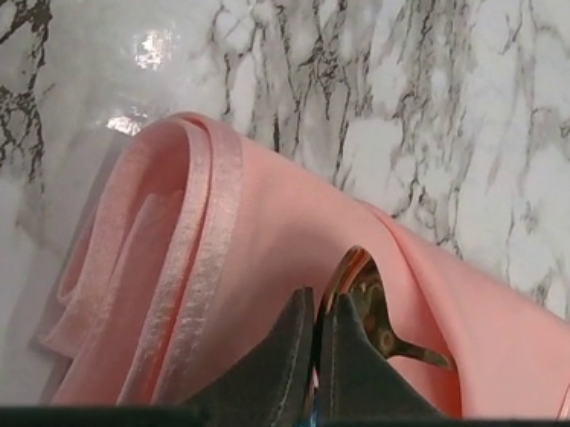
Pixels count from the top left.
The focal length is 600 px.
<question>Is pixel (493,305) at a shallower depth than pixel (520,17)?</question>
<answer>yes</answer>
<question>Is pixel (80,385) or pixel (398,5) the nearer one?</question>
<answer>Pixel (80,385) is the nearer one.</answer>
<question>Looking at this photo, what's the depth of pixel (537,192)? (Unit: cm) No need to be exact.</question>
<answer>Depth: 29 centimetres.</answer>
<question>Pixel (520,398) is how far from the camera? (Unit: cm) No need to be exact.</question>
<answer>Depth: 24 centimetres.</answer>
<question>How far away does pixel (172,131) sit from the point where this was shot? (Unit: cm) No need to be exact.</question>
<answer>About 14 centimetres from the camera.</answer>
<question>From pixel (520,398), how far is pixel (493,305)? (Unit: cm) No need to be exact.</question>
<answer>Around 5 centimetres, point to point.</answer>
